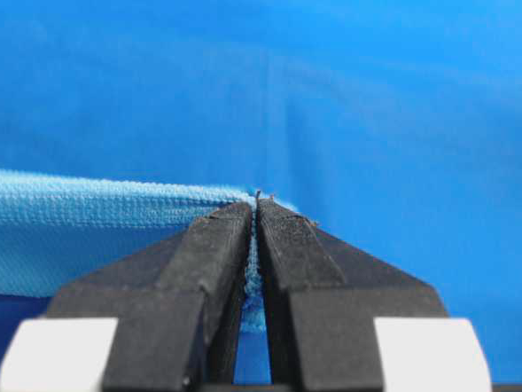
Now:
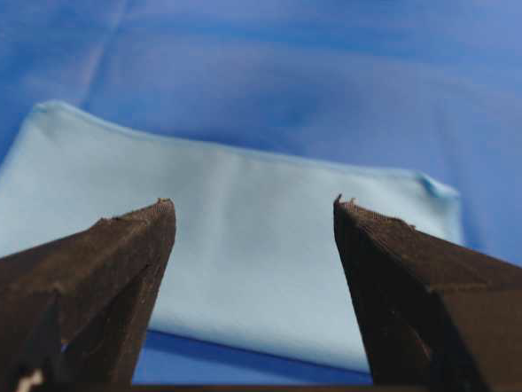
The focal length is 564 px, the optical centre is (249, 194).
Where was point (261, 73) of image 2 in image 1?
[12, 51]
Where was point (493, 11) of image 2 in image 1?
out of view
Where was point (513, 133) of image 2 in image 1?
[357, 133]
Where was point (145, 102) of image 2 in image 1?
out of view
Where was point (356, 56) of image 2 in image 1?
[155, 28]
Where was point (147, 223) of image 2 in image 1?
on the gripper
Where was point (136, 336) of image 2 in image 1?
on the gripper
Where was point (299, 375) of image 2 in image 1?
out of view
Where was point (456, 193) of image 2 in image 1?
hidden
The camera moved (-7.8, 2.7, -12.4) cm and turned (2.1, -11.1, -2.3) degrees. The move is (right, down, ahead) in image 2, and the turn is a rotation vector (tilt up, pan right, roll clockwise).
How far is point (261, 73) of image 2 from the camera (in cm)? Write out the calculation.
Same point in image 1: (12, 51)
Lens distortion: small
Corrected for the turn = (12, 51) rotated by (-2.1, 11.1, 2.3) degrees = (139, 74)
Parallax in x = 139 - 261 = -122 px
Pixels from centre = 139 - 249 = -110 px
Depth = (focal length * move right - pixels from centre * move ahead) / parallax = (564 * (-7.8) - (-110) * (-12.4)) / (-122) = (-4399.2 - 1364) / (-122) = -5763.2 / (-122) = 47.2 cm
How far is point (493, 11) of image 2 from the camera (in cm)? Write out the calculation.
Same point in image 1: out of view, so can't triangulate
Depth by eye ~ 53.2 cm
